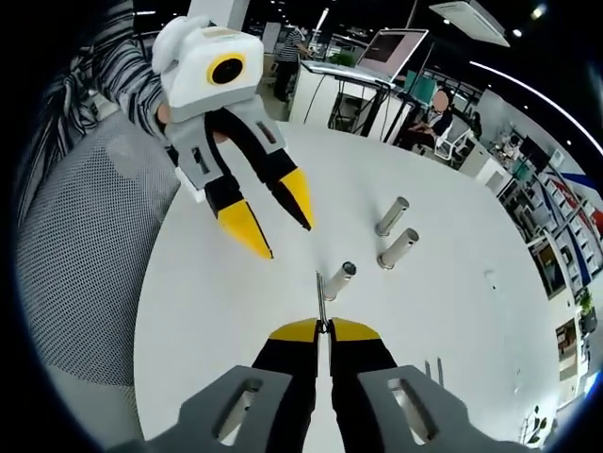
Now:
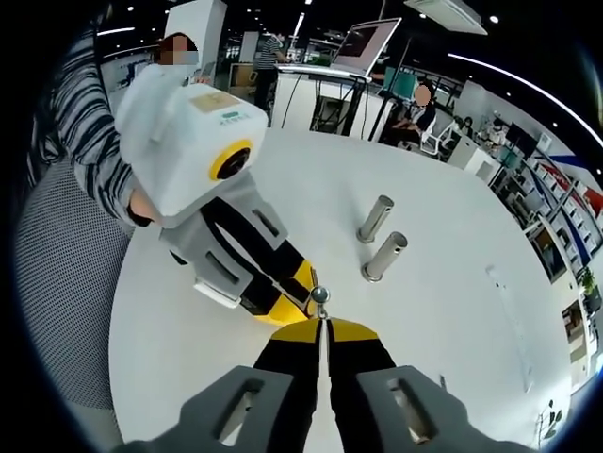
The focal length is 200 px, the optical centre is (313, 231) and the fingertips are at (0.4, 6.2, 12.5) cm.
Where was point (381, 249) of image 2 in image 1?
[396, 242]
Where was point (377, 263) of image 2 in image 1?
[391, 254]
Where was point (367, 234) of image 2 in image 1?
[384, 229]
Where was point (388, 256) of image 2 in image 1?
[402, 248]
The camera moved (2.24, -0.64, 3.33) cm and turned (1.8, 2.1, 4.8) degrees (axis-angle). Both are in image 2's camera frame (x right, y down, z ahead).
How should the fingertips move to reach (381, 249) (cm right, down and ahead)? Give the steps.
In image 1: (396, 242)
Lens distortion: small
With the camera's turn undone = (396, 242) rotated by (-1.8, -2.1, -4.8) degrees = (389, 242)
Shift in x = 389 − 381 = 8 px, too small to triangulate
Depth by eye ≈ 18.9 cm
Right of the camera ≈ 6.7 cm
Down from the camera ≈ 1.8 cm
Offset = (right, down, depth) − fingertips = (6.7, 1.8, 18.9) − (0.4, 6.2, 12.5) = (6.3, -4.4, 6.4) cm
Between the fingers? no
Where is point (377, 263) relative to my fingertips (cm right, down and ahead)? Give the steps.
In image 1: (391, 254)
Lens distortion: small
With the camera's turn undone = (391, 254) rotated by (-1.8, -2.1, -4.8) degrees = (385, 254)
Shift in y = 254 − 263 = -9 px, too small to triangulate
Depth by eye ≈ 19.6 cm
Right of the camera ≈ 6.5 cm
Down from the camera ≈ 3.3 cm
Offset = (right, down, depth) − fingertips = (6.5, 3.3, 19.6) − (0.4, 6.2, 12.5) = (6.1, -2.9, 7.1) cm
Between the fingers? no
